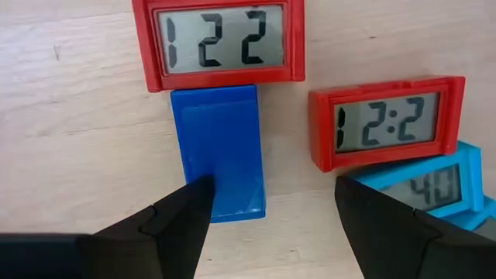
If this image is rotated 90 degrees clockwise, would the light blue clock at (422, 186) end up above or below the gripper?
below
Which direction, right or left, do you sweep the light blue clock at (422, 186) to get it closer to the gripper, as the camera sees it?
left
